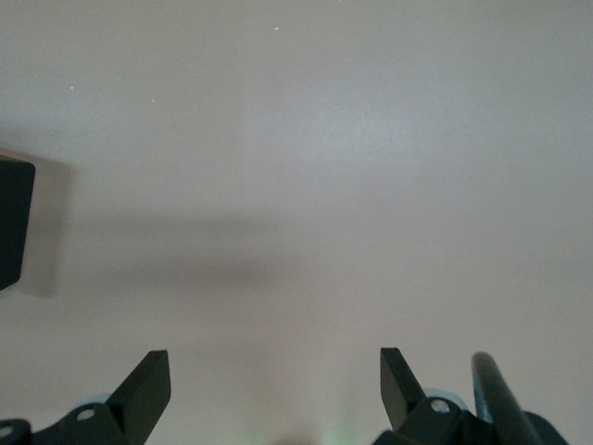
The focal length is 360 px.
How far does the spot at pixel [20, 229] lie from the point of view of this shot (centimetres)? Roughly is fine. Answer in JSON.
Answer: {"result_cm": 62}
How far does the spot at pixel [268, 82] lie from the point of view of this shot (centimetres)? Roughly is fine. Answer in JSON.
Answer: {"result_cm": 61}
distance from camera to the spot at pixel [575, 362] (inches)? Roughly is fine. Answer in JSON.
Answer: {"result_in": 27}
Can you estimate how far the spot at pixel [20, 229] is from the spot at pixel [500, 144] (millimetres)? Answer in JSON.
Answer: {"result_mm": 857}
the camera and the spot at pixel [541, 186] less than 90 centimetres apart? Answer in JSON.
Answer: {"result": true}
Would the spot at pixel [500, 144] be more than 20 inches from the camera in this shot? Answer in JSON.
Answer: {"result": true}
